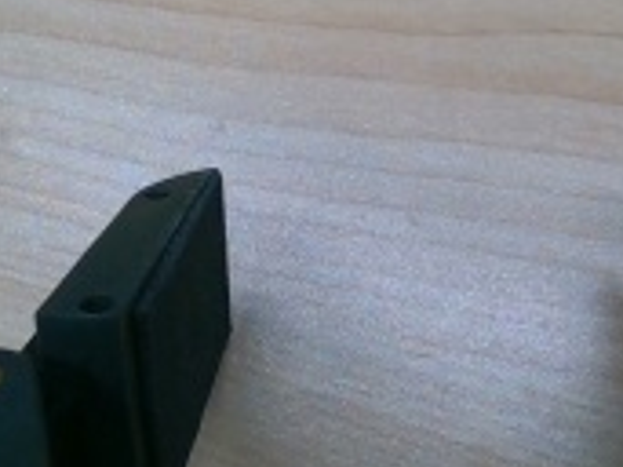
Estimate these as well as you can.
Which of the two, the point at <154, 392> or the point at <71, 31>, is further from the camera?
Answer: point at <71, 31>
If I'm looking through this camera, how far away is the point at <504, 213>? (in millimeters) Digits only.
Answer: 116
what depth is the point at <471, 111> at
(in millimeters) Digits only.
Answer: 124
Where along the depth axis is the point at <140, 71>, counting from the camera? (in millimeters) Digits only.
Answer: 131
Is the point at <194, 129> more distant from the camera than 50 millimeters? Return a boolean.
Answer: True
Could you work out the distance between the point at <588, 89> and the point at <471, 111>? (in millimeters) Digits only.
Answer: 20
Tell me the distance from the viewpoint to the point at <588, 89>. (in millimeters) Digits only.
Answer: 125
